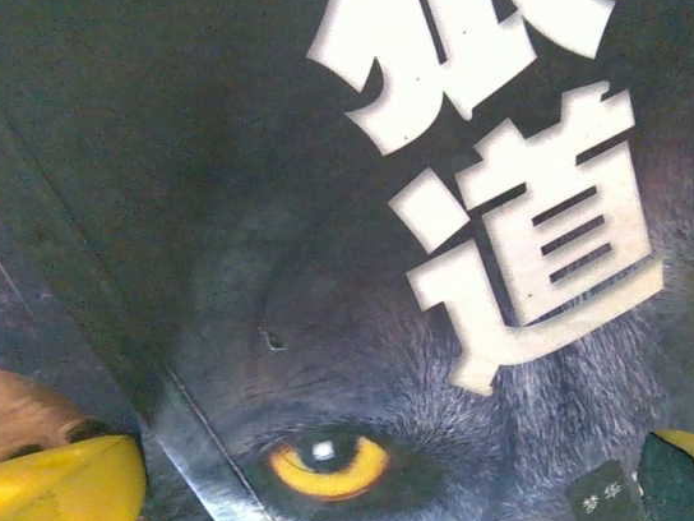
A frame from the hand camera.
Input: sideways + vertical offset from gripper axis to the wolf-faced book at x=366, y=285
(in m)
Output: Shift 0.004 m left and 0.031 m up.
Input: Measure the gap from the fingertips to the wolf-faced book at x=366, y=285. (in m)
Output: Distance is 0.033 m.
